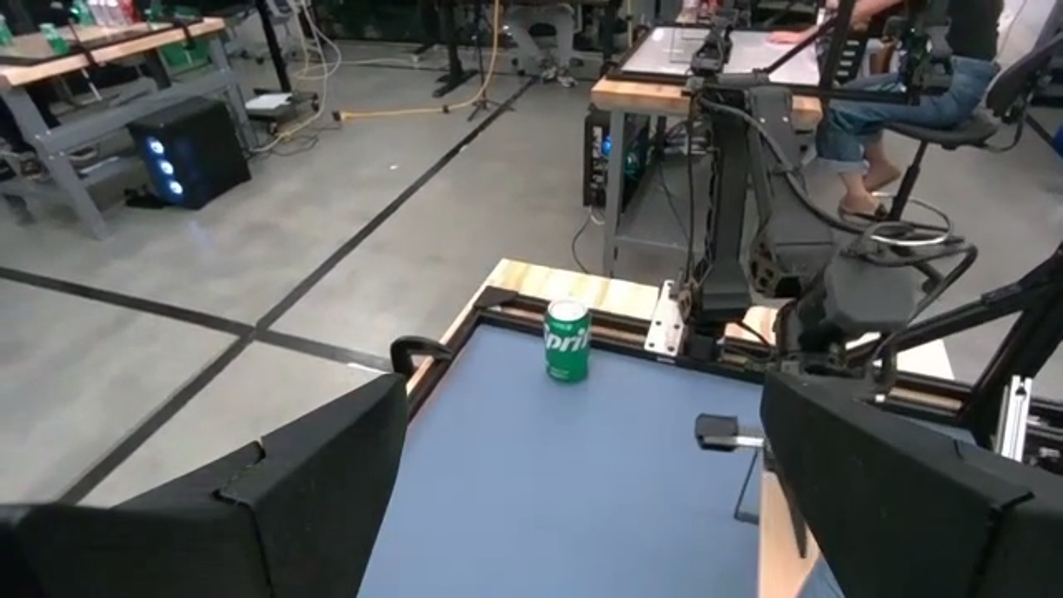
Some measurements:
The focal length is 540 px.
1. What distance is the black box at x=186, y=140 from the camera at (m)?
Depth: 2.882 m.
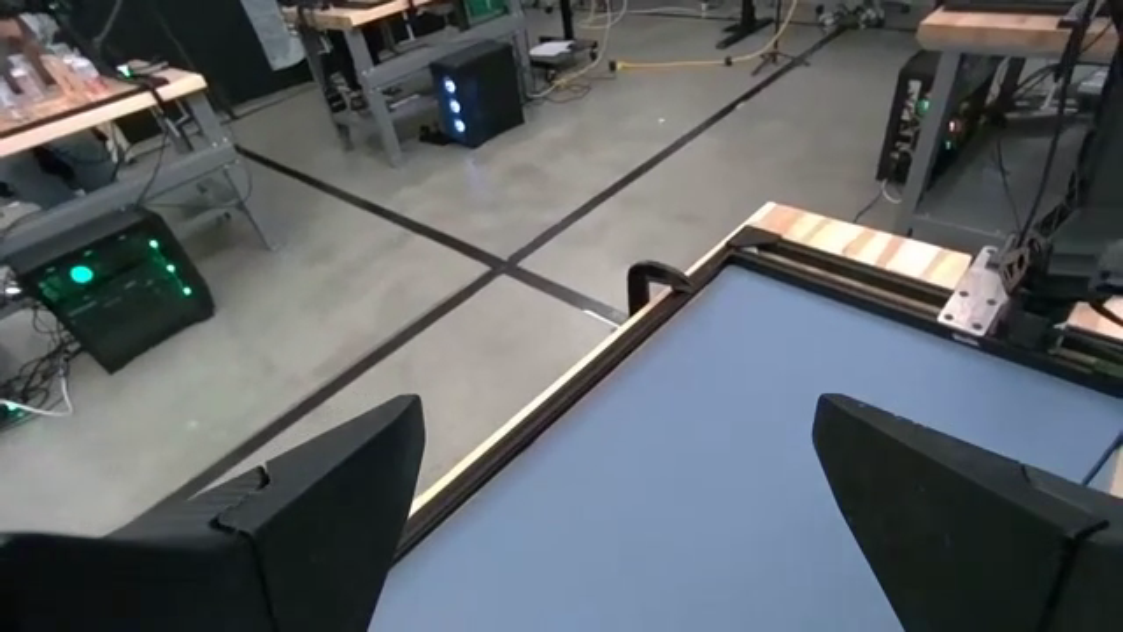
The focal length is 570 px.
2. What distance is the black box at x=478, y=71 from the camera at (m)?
Depth: 3.230 m.
